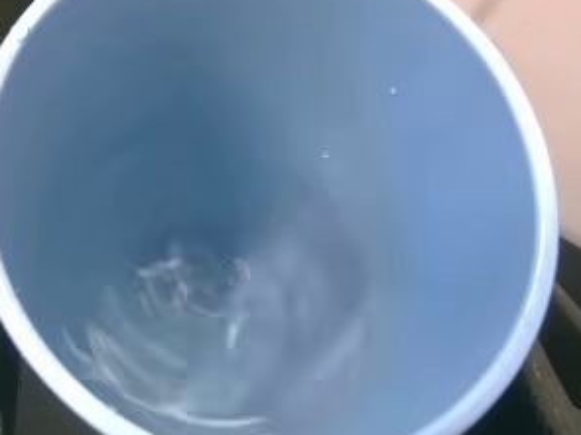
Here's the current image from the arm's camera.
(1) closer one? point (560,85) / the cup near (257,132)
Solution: The cup near (257,132)
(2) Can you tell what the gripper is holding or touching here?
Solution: No, that isn't clear from this view.
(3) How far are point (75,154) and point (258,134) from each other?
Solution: 3.7 centimeters
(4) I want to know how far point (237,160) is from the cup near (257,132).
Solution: 0.8 centimeters
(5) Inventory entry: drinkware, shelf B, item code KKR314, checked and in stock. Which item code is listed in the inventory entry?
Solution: The item code listed is KKR314.
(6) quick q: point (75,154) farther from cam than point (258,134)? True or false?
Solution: False
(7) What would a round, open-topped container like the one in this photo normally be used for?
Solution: It would normally be used for holding liquids, such as water or a drink.
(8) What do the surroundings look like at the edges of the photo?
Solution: The edges show dark areas at the bottom corners and a plain pinkish-beige surface at the upper right.
